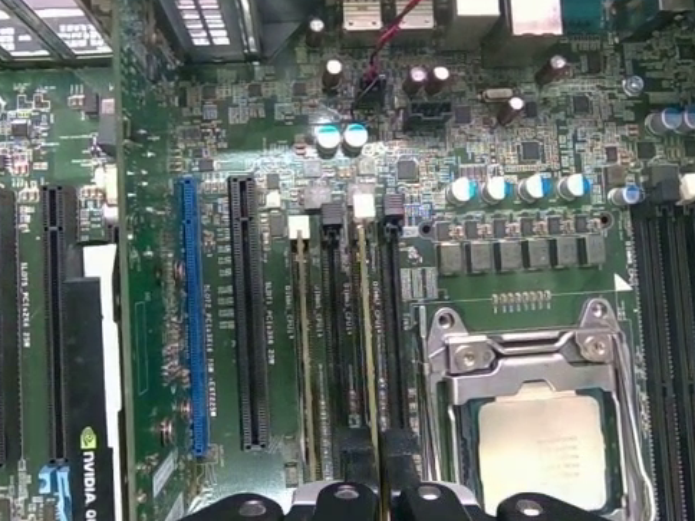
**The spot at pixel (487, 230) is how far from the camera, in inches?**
I'd say 8.0 inches.

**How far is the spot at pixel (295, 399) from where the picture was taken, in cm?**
Looks like 19.5 centimeters.

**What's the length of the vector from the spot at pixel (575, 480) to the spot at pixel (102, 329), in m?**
Roughly 0.161 meters in a straight line.

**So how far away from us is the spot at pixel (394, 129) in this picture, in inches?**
Close to 7.9 inches.

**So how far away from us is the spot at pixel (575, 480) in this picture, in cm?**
19.6 centimeters from the camera.

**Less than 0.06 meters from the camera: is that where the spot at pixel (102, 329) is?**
No

